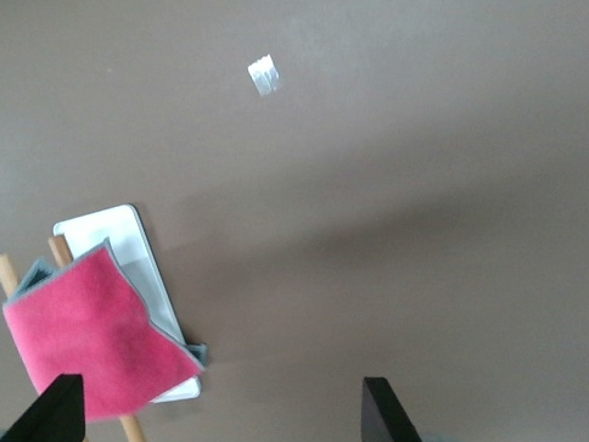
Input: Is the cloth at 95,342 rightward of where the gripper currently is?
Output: No
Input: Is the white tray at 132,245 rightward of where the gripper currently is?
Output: No
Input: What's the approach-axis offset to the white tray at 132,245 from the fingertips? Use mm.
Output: Around 360 mm to go.
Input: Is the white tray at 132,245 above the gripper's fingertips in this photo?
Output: Yes.
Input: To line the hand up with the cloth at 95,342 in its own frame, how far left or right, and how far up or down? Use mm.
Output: Move the gripper 138 mm left and 88 mm down.
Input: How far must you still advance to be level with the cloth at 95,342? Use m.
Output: Roughly 0.267 m.
